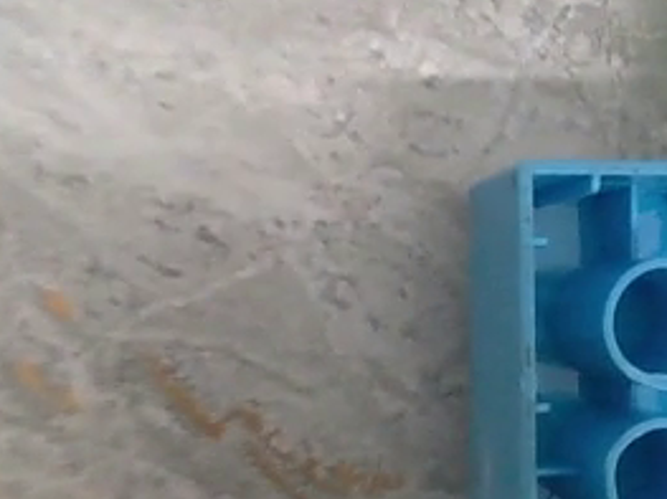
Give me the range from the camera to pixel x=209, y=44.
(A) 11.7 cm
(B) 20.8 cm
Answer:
A
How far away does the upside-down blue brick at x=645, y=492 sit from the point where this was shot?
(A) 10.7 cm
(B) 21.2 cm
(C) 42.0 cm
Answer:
A
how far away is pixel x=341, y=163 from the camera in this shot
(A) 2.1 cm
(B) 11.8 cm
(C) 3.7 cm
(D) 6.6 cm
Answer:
B
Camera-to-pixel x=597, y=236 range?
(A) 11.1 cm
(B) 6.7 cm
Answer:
A
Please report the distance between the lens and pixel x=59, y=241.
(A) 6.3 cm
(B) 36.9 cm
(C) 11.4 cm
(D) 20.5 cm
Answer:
C
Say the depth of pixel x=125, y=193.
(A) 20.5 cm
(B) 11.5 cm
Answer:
B
